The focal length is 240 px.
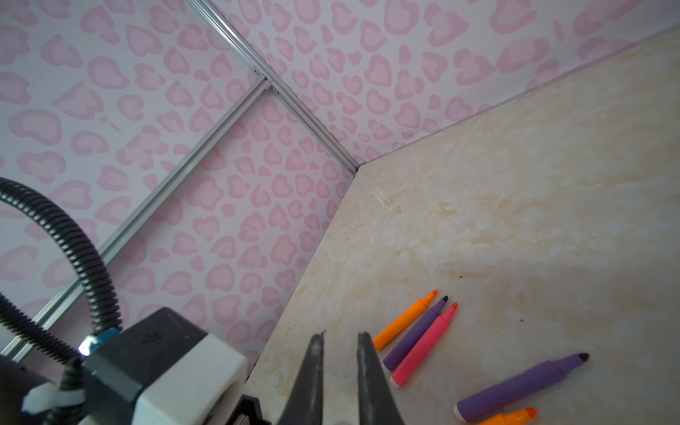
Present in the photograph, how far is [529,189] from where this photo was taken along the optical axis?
1.062 ft

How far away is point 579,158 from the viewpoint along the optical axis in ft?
0.983

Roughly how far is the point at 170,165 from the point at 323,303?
1.616 feet

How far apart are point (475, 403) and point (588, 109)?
1.269ft

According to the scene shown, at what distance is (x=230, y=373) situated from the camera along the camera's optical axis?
3.49 inches

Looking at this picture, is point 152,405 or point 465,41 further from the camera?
point 465,41

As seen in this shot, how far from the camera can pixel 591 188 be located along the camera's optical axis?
270mm

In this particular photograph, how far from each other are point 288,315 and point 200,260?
264 mm

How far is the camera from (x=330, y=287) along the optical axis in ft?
1.744

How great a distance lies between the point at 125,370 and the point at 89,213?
24.90 inches

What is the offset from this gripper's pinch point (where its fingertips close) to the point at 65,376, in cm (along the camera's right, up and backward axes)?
(-11.2, -1.2, -0.4)

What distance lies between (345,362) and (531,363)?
0.247 m

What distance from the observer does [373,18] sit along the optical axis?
1.636 ft

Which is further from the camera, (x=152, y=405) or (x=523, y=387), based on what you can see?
(x=523, y=387)

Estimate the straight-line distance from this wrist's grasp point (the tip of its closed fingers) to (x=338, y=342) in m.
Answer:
0.361

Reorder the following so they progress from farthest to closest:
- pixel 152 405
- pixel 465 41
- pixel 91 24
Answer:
pixel 91 24 > pixel 465 41 > pixel 152 405

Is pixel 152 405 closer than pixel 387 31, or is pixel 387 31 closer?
pixel 152 405

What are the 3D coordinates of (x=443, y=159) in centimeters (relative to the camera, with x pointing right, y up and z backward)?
(22.3, 10.6, -50.4)

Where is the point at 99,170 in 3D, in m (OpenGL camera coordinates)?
(-0.525, 0.089, -0.522)

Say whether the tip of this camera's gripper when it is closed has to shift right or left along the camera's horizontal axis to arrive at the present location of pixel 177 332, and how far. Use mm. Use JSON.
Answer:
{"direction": "left", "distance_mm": 63}

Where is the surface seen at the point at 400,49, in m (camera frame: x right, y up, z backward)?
(0.136, 0.335, -0.519)

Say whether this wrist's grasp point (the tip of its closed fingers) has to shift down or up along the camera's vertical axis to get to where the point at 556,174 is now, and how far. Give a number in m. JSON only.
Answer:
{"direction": "up", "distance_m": 0.098}

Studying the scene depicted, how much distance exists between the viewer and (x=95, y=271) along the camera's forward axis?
0.367 feet

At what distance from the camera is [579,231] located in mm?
254

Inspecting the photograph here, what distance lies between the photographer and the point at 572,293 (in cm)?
23.0

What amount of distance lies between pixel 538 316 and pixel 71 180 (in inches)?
32.27

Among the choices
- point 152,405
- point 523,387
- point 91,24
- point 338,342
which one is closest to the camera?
point 152,405
